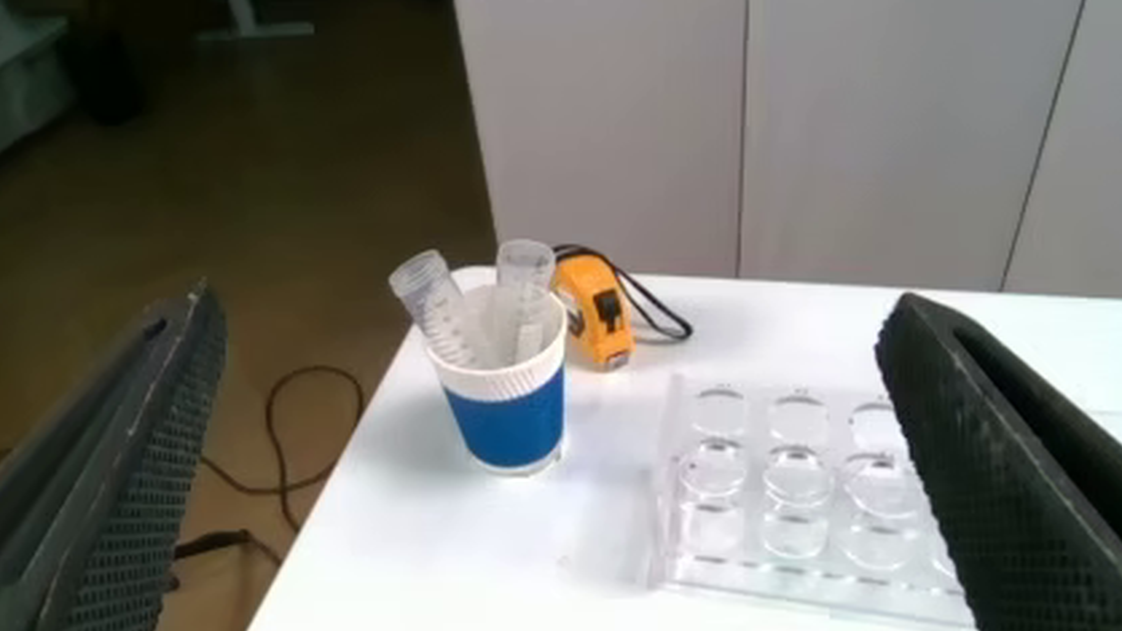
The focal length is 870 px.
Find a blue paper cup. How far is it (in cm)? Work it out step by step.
Pixel: (505, 401)
Endpoints: (457, 419), (561, 376)
Apparent size = √((561 - 457)² + (419 - 376)²) = 113 px
Actual size ≈ 6.1 cm
Distance = focal length · actual size / apparent size = 870 · 6.1 / 113 = 47.0 cm
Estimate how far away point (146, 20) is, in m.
3.17
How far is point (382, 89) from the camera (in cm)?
276.1
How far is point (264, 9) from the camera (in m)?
3.49
